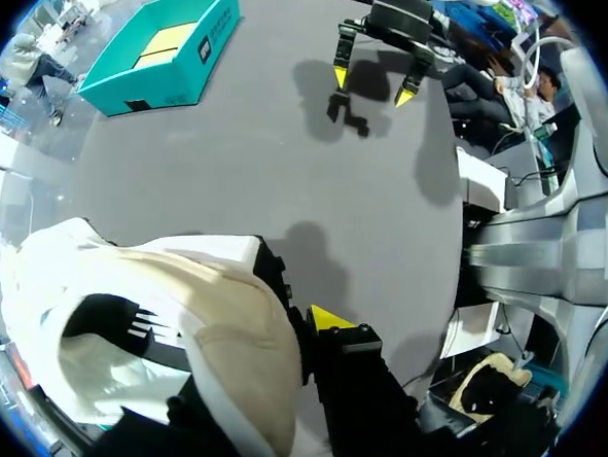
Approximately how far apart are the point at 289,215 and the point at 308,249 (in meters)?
0.07

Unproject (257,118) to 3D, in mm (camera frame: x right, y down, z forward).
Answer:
(-88, -209, 373)

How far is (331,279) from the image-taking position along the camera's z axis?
1.201 ft

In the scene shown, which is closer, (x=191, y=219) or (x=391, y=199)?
(x=191, y=219)

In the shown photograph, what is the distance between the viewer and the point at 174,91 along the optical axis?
30.4 cm

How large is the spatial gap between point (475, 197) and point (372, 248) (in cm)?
65.0

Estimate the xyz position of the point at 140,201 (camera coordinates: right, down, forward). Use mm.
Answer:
(-320, -53, 337)

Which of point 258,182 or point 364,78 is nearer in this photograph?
point 258,182

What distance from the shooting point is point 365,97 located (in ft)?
1.31

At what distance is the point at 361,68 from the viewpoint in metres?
0.41

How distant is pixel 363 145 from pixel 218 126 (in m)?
0.28

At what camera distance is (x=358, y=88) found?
15.78 inches

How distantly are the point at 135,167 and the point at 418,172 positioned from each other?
1.938 ft

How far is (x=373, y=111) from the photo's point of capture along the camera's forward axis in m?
0.40

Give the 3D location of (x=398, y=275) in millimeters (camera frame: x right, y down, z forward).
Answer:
(179, 89, 379)

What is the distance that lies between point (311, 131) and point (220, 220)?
0.762 ft

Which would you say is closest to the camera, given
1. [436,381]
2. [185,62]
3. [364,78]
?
[185,62]

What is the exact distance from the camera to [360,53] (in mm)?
412

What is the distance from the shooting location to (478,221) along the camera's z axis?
0.74m

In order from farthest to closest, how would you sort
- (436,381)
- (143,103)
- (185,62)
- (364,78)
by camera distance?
(436,381)
(364,78)
(143,103)
(185,62)

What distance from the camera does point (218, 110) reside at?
14.41 inches

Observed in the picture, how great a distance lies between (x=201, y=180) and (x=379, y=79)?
0.46m

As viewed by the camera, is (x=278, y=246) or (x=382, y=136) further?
(x=382, y=136)
